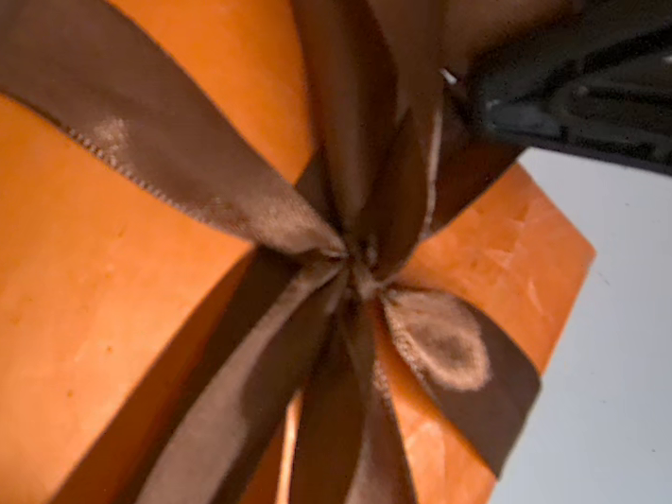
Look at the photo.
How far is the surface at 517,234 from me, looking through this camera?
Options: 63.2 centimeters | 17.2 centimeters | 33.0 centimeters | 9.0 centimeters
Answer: 17.2 centimeters
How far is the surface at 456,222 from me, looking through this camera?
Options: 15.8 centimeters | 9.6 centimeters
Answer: 15.8 centimeters
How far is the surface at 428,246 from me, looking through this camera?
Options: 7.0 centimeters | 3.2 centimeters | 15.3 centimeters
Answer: 15.3 centimeters
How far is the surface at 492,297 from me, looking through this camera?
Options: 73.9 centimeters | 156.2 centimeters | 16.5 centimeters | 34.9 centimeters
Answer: 16.5 centimeters
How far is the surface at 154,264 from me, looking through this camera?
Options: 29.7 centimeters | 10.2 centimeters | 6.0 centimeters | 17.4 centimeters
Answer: 10.2 centimeters
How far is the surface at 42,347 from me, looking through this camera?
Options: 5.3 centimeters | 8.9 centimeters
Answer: 8.9 centimeters
